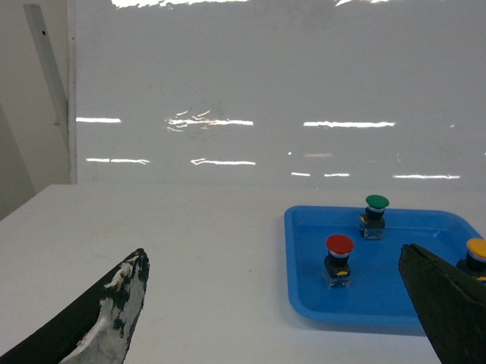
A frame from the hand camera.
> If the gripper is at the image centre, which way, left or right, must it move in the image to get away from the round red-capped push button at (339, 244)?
Left
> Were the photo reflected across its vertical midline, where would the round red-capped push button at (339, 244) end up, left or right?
Left
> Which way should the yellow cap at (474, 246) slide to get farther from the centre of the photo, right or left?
Right
